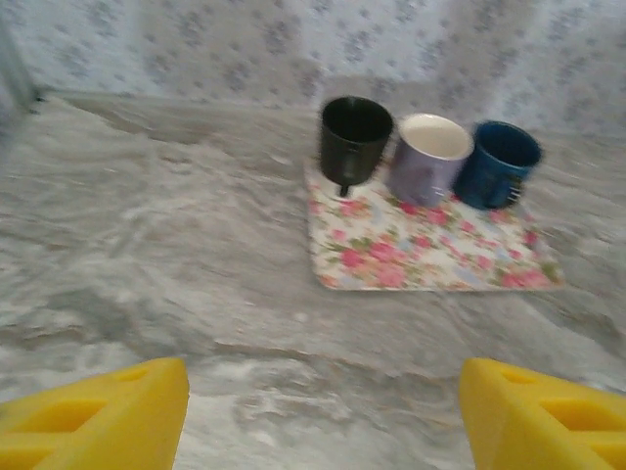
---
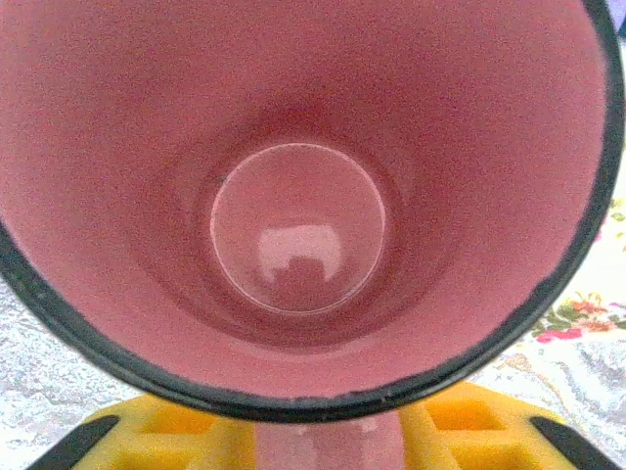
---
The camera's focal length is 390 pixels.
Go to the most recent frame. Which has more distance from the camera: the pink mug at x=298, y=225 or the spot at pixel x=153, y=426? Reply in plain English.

The pink mug at x=298, y=225.

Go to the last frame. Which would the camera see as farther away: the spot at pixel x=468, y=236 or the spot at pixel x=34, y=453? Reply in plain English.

I think the spot at pixel x=34, y=453.

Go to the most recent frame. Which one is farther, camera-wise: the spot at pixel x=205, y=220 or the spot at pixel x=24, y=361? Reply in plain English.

The spot at pixel x=24, y=361 is farther.

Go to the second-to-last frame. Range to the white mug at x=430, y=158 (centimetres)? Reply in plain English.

Roughly 43.2cm from the viewpoint.

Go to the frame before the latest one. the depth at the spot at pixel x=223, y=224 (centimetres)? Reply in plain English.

About 44.9cm from the camera.

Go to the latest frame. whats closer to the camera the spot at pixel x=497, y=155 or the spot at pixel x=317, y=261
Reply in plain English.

I'd say the spot at pixel x=497, y=155.

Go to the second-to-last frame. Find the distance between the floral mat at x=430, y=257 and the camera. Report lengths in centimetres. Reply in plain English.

Around 45.7cm.

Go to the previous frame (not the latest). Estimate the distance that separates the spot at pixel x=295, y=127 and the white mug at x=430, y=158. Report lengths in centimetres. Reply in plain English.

Approximately 22.9cm.

